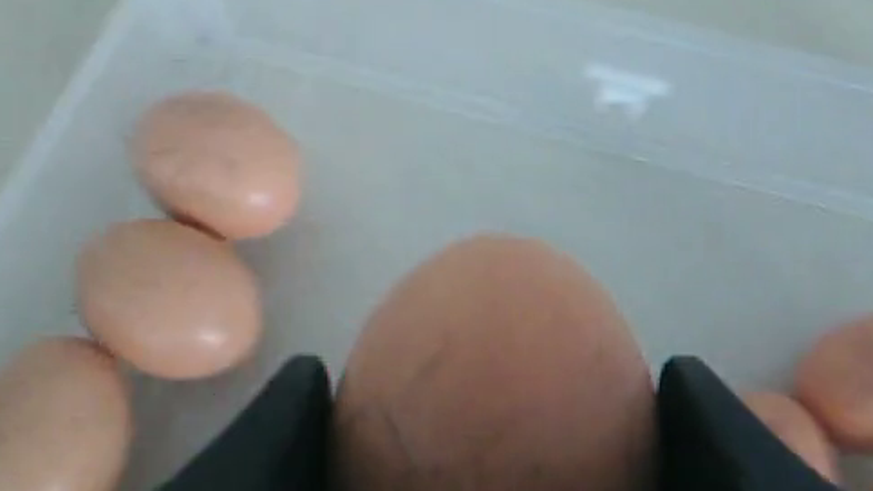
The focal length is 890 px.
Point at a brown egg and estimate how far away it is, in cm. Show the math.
Location: (168, 295)
Edge pixels: (168, 221), (168, 378)
Apparent size = 378 - 221 = 157 px
Physical size ~ 4.4 cm
Distance from the camera = focal length * physical size / apparent size = 890 * 4.4 / 157 = 24.9 cm
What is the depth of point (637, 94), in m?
0.304
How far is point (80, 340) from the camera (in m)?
0.251
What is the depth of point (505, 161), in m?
0.323
